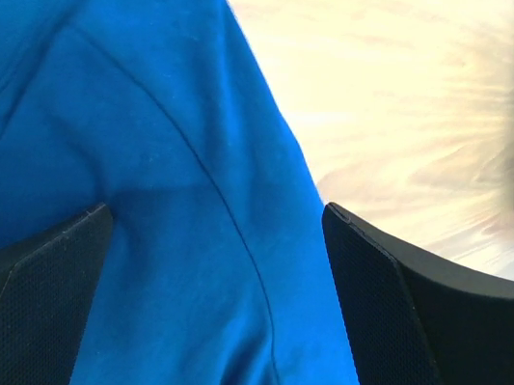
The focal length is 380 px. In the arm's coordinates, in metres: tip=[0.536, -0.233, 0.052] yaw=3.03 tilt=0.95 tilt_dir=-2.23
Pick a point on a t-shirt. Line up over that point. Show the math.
T-shirt: at (90, 75)
Going straight down, the gripper lands at: (187, 201)
Error right in the image ≈ -0.039 m
Error up in the image ≈ 0.051 m
Image right, in the arm's axes = (cos(yaw), sin(yaw)) = (cos(3.03), sin(3.03)) = (-0.994, 0.111)
Image up, in the arm's axes = (-sin(yaw), cos(yaw)) = (-0.111, -0.994)
Move = error right × image right + error up × image up = -0.039 × (-0.994, 0.111) + 0.051 × (-0.111, -0.994) = (0.033, -0.055) m
Target = tip + move = (0.536, -0.233) + (0.033, -0.055) = (0.569, -0.288) m
Length of the move = √(0.033² + (-0.055)²) = 0.064 m
Already lined up (within 0.02 m)? 0.064 ≥ 0.02, so no
